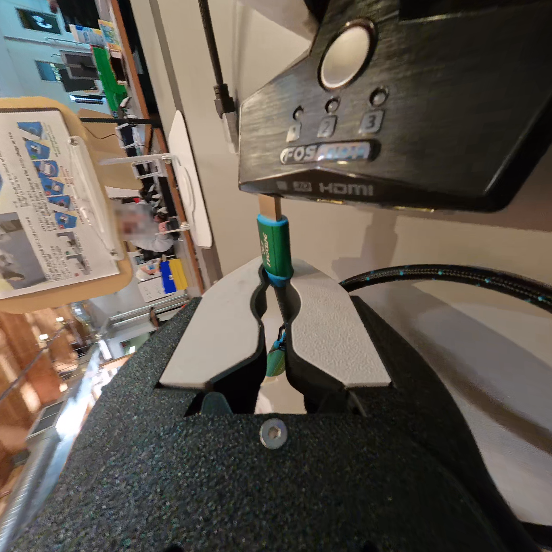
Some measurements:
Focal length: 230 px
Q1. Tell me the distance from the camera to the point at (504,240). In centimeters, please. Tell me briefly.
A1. The depth is 8.6 cm.

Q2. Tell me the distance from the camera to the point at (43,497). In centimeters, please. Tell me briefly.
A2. The depth is 251.2 cm.

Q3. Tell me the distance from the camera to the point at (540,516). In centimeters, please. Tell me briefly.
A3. The depth is 10.0 cm.

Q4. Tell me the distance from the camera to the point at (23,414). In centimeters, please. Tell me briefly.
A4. The depth is 347.4 cm.

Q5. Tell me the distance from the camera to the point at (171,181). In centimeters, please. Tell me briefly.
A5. The depth is 147.3 cm.

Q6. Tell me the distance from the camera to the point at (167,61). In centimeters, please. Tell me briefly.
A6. The depth is 36.2 cm.

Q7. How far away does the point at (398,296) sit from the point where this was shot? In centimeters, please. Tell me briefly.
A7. Approximately 13.1 cm.

